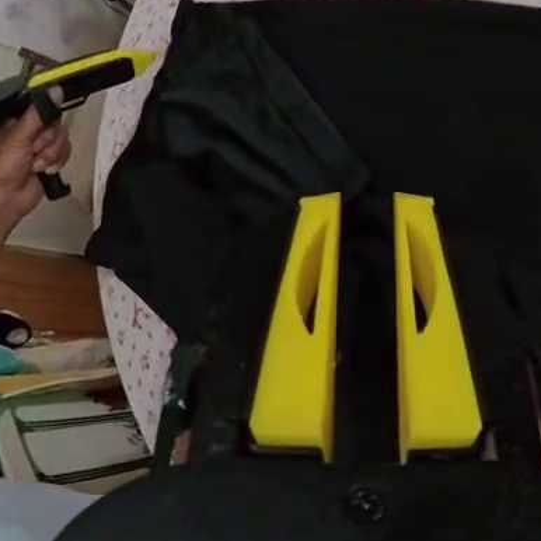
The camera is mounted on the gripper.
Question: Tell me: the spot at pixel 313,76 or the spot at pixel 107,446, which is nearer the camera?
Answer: The spot at pixel 313,76, I think.

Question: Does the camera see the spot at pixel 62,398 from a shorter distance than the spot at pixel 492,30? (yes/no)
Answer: no

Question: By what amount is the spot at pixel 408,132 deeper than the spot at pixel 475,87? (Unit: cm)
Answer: 2.7 cm more distance.

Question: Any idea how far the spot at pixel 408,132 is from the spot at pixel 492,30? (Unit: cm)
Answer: They're about 7.0 cm apart.

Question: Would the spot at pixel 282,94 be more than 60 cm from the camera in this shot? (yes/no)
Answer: no

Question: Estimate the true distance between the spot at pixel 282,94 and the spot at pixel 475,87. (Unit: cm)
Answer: I'd say 12.2 cm.

